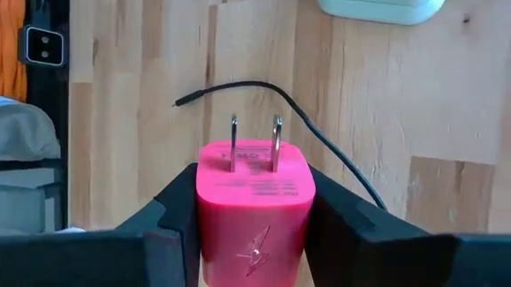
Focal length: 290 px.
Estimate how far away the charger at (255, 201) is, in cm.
7.6
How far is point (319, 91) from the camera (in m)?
0.225
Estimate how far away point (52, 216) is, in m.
0.584
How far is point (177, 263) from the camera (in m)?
0.064
